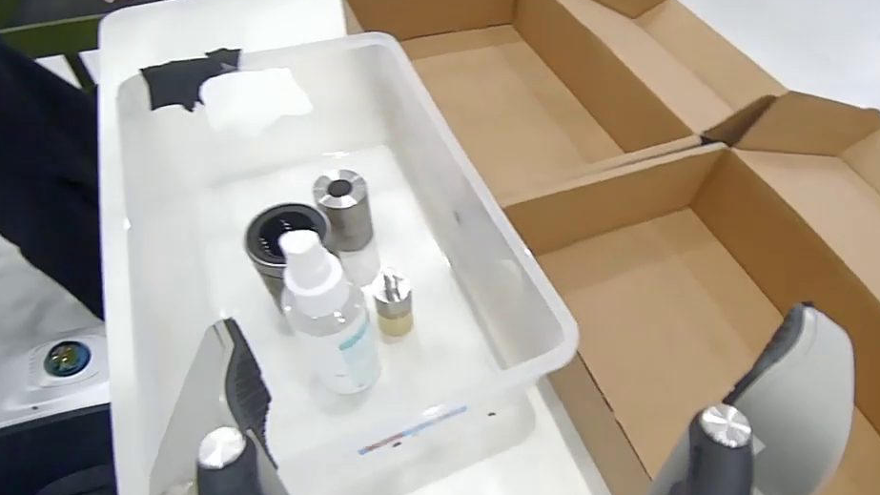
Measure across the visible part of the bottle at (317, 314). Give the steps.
Actual size ≈ 3.9 cm
Edge pixels: (290, 326), (364, 295)
Size in the image = √((364 - 290)² + (326 - 295)²) = 80 px
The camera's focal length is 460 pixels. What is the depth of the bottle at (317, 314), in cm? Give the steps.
Distance from the camera = focal length · actual size / size in the image = 460 · 3.9 / 80 = 22.4 cm
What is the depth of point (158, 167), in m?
0.338
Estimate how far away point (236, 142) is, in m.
0.362
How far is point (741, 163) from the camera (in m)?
0.361
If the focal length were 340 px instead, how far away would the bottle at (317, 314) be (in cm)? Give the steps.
Distance from the camera = focal length · actual size / size in the image = 340 · 3.9 / 80 = 16.6 cm
